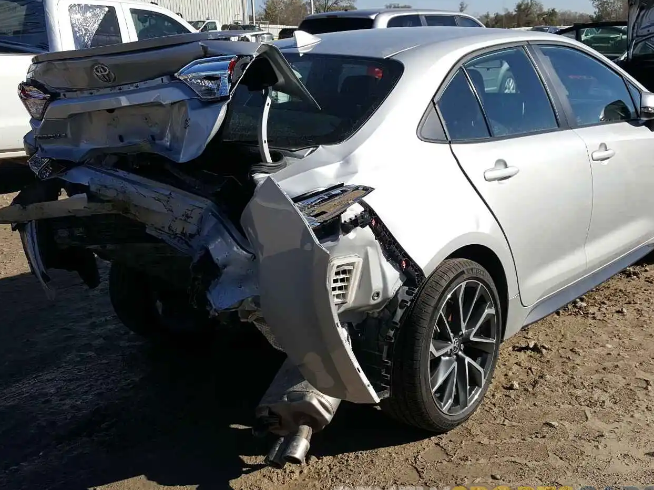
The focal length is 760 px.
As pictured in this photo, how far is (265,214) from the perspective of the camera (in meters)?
2.58

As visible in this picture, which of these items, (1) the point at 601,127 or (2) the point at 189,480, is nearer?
(2) the point at 189,480

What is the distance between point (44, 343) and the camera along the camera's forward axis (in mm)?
4593

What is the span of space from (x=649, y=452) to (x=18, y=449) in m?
2.75

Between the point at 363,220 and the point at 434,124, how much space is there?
772 mm

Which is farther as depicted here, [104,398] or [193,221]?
[104,398]

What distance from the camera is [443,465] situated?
10.3ft

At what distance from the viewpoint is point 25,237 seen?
3.82 metres

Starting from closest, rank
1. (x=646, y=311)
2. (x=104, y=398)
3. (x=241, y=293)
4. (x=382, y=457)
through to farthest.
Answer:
(x=241, y=293) < (x=382, y=457) < (x=104, y=398) < (x=646, y=311)

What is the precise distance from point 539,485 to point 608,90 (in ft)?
8.77

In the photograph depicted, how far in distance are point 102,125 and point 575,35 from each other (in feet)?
32.4

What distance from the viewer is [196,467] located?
323cm

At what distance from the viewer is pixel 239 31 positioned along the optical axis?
310 cm

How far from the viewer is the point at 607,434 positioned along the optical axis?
3.32 m

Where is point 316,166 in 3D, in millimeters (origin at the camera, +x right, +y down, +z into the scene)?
(-41, -301, 2878)

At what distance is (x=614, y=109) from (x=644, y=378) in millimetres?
1700

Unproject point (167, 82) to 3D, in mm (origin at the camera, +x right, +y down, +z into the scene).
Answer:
(-634, -648, 3004)

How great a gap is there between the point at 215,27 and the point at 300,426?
14.7 meters

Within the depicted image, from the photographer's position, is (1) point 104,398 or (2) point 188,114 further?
(1) point 104,398

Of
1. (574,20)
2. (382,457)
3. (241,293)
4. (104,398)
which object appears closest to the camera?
(241,293)

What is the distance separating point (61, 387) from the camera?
4036 mm

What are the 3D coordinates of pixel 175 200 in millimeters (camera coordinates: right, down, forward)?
(-604, -179, 3037)

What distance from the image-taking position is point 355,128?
3106mm
